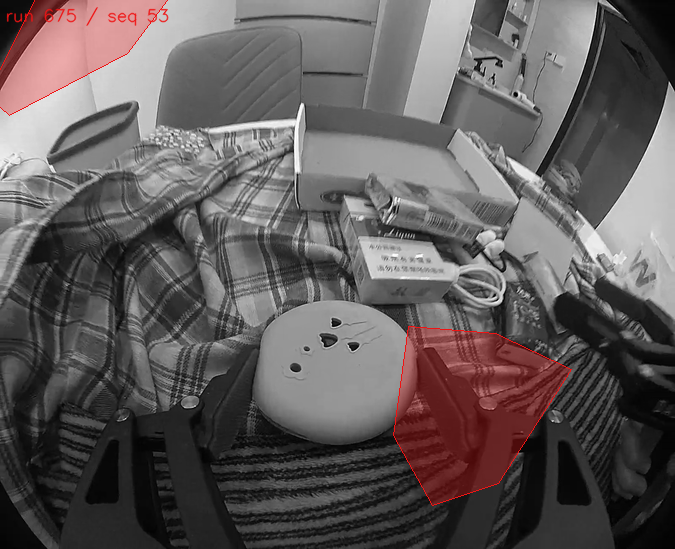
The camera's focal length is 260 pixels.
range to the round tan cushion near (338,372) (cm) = 10.3
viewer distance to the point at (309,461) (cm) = 9.2
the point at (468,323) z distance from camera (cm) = 17.8
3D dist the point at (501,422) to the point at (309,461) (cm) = 7.8
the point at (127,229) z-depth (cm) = 13.2
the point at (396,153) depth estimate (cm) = 31.0
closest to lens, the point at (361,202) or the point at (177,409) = point at (177,409)
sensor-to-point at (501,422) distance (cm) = 5.8
